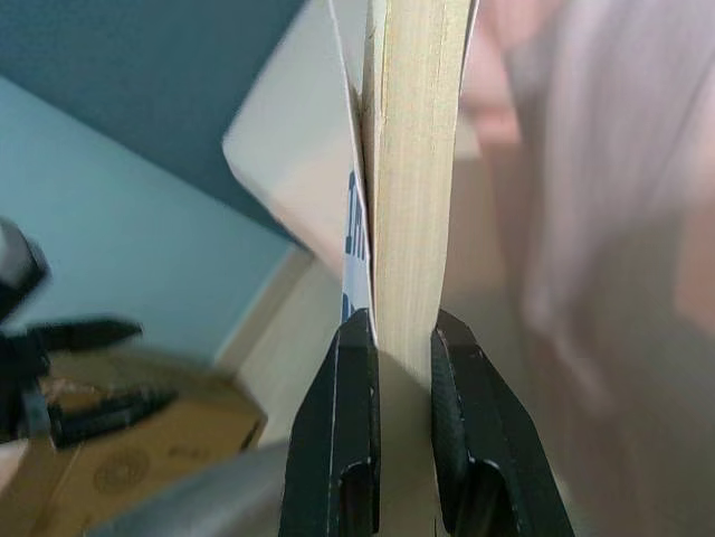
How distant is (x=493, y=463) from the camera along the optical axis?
64 millimetres

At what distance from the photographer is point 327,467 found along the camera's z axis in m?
0.065

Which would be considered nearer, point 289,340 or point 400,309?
point 400,309

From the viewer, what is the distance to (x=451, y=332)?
0.085 m

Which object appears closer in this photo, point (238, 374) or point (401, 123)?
point (401, 123)

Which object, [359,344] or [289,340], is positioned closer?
[359,344]

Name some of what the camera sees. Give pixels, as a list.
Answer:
- cardboard box (133, 449)

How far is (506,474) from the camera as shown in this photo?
6.3cm

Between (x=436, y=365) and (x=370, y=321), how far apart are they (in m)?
0.015

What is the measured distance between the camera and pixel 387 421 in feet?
0.273

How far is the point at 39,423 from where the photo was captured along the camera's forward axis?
11.01 inches

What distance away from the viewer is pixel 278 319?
3.332 ft

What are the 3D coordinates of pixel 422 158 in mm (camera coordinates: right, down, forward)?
(12, -19, 83)

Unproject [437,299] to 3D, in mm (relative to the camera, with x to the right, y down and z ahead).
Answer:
(15, 7, 85)

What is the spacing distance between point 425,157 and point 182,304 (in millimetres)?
906

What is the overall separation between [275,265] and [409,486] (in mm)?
895

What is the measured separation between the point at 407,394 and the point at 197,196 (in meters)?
0.837

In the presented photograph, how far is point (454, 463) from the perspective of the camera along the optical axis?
7.1 cm
